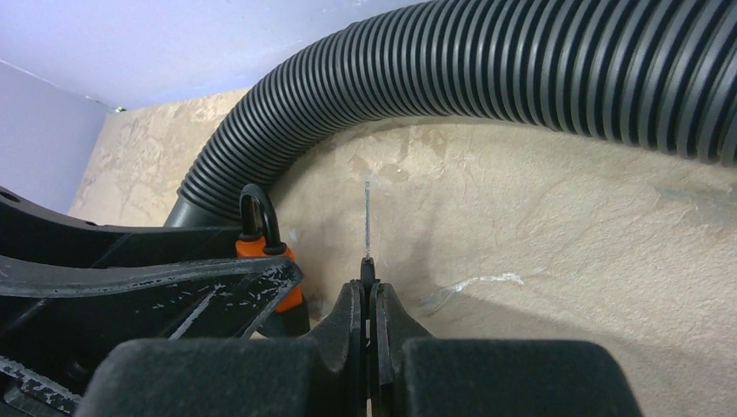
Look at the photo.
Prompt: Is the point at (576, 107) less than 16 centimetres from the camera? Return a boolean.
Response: true

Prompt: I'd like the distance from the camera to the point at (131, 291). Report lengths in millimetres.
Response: The point at (131, 291) sits about 128 millimetres away.

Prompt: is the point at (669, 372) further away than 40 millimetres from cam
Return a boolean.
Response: true

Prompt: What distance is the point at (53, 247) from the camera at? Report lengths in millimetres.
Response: Roughly 159 millimetres from the viewpoint.

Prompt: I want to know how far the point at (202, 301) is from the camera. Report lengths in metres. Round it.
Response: About 0.14 metres from the camera.

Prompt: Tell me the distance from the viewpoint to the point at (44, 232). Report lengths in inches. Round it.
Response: About 6 inches from the camera.

